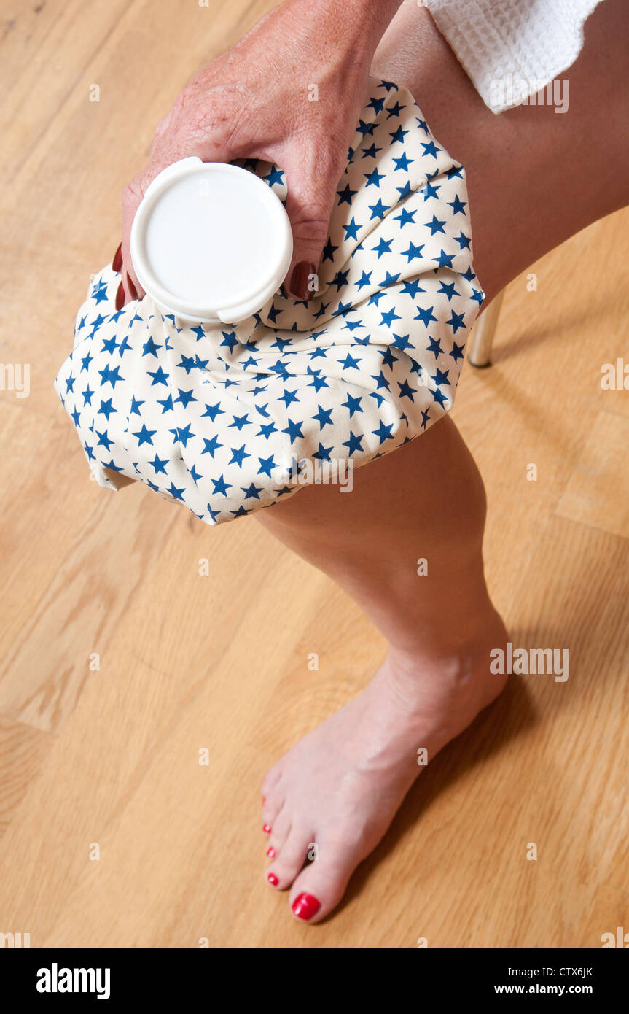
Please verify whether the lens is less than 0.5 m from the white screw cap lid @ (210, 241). No.
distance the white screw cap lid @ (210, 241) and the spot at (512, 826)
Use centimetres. 54.5 cm.
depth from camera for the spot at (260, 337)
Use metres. 0.722 m.
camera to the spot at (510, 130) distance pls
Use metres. 0.779 m.
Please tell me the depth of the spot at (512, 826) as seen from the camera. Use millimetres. 1072 mm.
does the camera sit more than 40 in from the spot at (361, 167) No.
